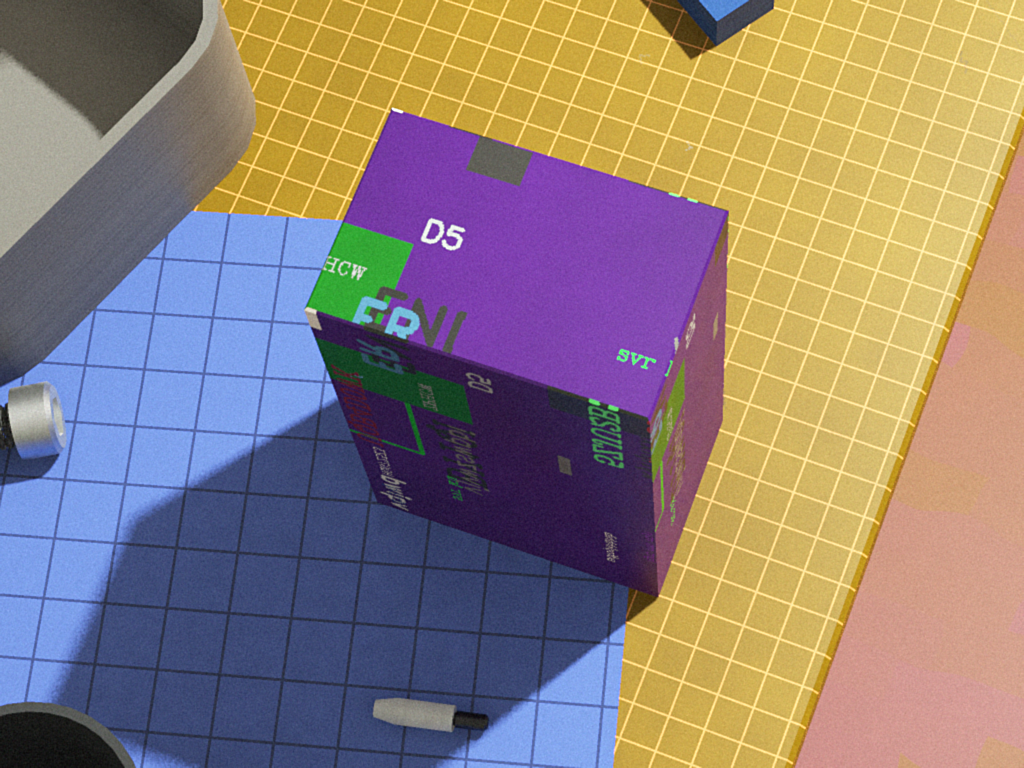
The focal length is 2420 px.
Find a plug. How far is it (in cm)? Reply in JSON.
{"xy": [428, 715], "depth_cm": 77.1}
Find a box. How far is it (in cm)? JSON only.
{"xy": [527, 347], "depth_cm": 64.6}
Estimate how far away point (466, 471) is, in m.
0.737
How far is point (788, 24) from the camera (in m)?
0.863
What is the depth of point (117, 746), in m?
0.705
